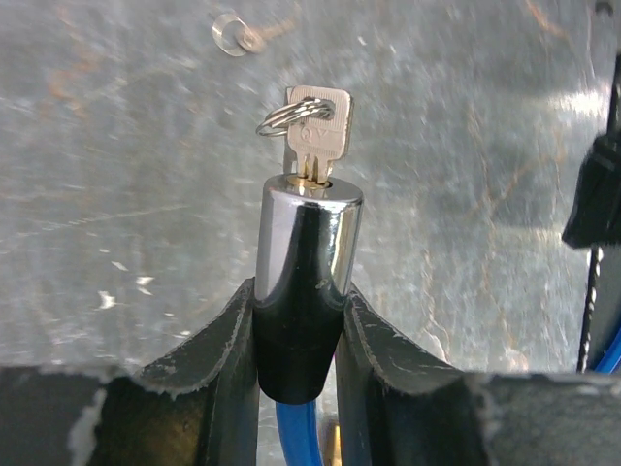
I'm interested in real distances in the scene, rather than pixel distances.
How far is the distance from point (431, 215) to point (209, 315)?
17.1cm

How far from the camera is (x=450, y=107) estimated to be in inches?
12.34

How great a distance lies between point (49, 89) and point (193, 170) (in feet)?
0.324

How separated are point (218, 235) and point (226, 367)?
0.672 feet

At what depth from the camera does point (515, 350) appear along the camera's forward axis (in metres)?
0.318

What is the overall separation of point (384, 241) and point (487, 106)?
0.437 ft

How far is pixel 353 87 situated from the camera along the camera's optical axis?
0.975ft

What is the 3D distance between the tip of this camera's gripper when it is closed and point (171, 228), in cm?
14.7

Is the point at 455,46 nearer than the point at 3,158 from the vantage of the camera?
No

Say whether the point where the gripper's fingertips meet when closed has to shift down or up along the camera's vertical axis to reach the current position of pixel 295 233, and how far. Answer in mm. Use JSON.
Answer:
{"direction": "up", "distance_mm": 19}

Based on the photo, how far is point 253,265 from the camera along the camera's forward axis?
277mm

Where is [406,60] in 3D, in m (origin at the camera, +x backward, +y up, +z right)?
(-0.307, 0.126, 0.070)

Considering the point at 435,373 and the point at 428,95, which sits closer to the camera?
the point at 435,373

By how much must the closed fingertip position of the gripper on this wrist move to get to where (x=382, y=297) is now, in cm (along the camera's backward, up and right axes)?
(-14.7, -2.6, 5.5)

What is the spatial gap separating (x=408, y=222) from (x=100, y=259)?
0.206 meters

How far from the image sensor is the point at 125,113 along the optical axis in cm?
26.3

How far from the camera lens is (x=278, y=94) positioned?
0.936 feet

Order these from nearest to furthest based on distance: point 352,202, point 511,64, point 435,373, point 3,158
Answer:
1. point 435,373
2. point 352,202
3. point 3,158
4. point 511,64

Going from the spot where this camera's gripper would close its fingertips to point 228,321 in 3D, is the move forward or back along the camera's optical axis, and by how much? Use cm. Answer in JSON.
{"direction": "back", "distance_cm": 4.8}

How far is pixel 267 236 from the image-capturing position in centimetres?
10.2

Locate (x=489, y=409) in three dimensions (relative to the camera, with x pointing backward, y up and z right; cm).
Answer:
(-3.2, -1.4, 1.4)

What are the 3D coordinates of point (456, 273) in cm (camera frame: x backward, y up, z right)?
(-31.0, -3.0, 10.7)

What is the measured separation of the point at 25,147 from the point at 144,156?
0.069 m

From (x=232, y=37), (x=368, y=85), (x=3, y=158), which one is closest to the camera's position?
(x=3, y=158)

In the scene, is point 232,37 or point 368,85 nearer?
point 232,37

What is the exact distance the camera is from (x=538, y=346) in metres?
0.323

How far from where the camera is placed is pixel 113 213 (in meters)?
0.260
